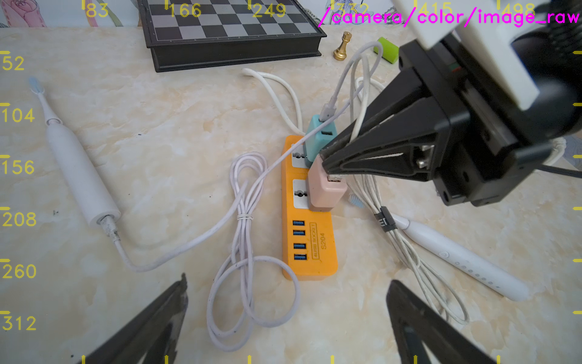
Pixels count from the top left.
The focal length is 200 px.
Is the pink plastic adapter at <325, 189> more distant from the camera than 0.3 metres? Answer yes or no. no
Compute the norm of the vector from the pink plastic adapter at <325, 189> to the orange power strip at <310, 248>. 0.056 metres
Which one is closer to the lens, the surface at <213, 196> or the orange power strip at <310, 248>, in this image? the orange power strip at <310, 248>
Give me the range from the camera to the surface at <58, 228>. 0.195 metres
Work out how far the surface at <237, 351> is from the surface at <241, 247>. 0.078 metres
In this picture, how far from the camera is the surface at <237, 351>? 0.173 metres
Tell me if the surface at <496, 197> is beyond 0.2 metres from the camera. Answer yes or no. no
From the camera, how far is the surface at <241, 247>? 0.201 metres
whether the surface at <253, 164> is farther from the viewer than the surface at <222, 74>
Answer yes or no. no
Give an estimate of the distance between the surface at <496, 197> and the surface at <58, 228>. 0.348 metres
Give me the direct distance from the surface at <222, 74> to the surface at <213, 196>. 0.215 metres
